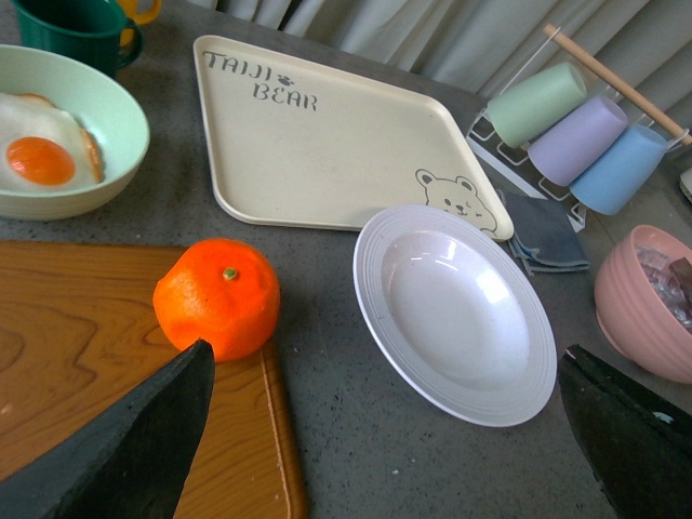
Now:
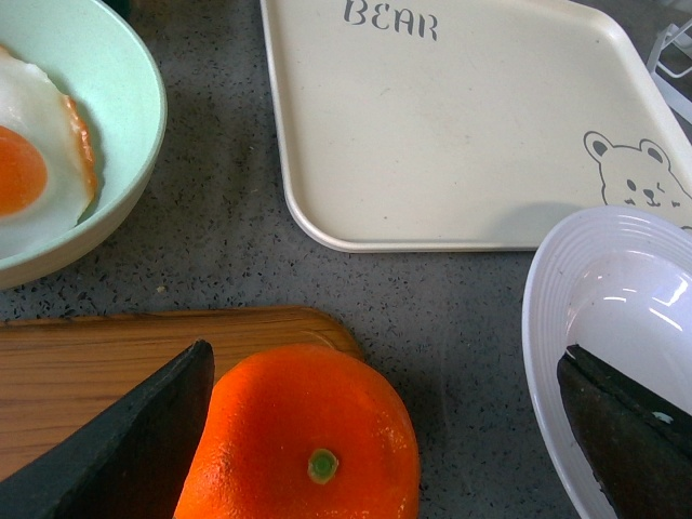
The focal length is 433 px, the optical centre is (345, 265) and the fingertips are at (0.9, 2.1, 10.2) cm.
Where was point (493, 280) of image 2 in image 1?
[347, 248]
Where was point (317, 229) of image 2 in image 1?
[233, 209]
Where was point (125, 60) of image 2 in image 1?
[123, 110]
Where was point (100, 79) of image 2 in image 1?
[105, 121]
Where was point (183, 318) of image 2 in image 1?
[152, 247]
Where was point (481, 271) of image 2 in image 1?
[339, 243]
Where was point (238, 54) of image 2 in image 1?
[183, 113]
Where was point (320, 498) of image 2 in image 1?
[228, 286]
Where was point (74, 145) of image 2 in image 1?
[87, 155]
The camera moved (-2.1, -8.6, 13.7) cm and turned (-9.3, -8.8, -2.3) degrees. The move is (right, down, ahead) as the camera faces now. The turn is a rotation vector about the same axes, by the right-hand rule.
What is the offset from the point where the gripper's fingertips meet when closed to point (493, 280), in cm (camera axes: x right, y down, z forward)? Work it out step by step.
Same point in image 1: (347, 248)
Lens distortion: small
Corrected for the turn = (347, 248) rotated by (9.3, 8.8, 2.3) degrees = (417, 177)
Parallax in y = 177 - 280 = -103 px
Pixels from centre = 177 - 265 = -88 px
Depth = (focal length * move down - pixels from centre * move ahead) / parallax = (433 * (-8.6) - (-88) * 13.7) / (-103) = (-3723.8 - (-1205.6)) / (-103) = -2518.2 / (-103) = 24.4 cm
Right of the camera = (x - centre x) * depth / focal length = (493 - 345) * 24.4 / 433 = 8.3 cm
Down from the camera = (y - centre y) * depth / focal length = (280 - 265) * 24.4 / 433 = 0.8 cm
From the fingertips = (right, down, depth) - fingertips = (8.3, 0.8, 24.4) - (0.9, 2.1, 10.2) = (7.4, -1.3, 14.2) cm
Would closing now pinch that exact spot? no
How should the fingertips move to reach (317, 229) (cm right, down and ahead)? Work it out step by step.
Same point in image 1: (233, 209)
Lens distortion: small
Corrected for the turn = (233, 209) rotated by (9.3, 8.8, 2.3) degrees = (303, 135)
Parallax in y = 135 - 229 = -94 px
Pixels from centre = 135 - 265 = -130 px
Depth = (focal length * move down - pixels from centre * move ahead) / parallax = (433 * (-8.6) - (-130) * 13.7) / (-94) = (-3723.8 - (-1781)) / (-94) = -1942.8 / (-94) = 20.7 cm
Right of the camera = (x - centre x) * depth / focal length = (317 - 345) * 20.7 / 433 = -1.3 cm
Down from the camera = (y - centre y) * depth / focal length = (229 - 265) * 20.7 / 433 = -1.7 cm
From the fingertips = (right, down, depth) - fingertips = (-1.3, -1.7, 20.7) - (0.9, 2.1, 10.2) = (-2.2, -3.8, 10.5) cm
Would closing now pinch that exact spot? no
